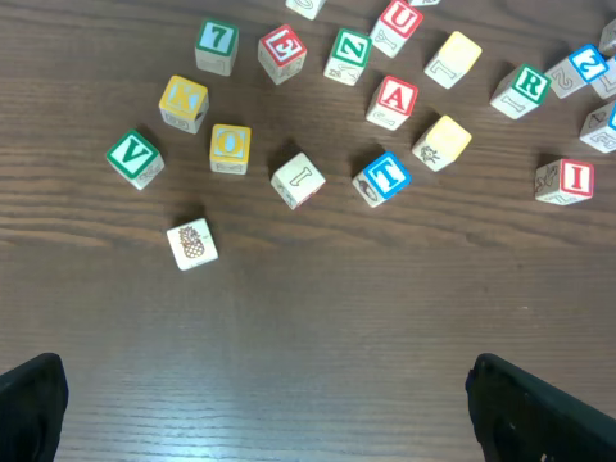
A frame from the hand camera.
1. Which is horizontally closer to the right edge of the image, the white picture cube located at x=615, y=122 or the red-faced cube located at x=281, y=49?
the white picture cube
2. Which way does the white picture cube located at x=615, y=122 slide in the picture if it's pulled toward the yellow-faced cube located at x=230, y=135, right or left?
left
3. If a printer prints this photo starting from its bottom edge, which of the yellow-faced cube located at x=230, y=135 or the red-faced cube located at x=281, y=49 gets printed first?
the yellow-faced cube
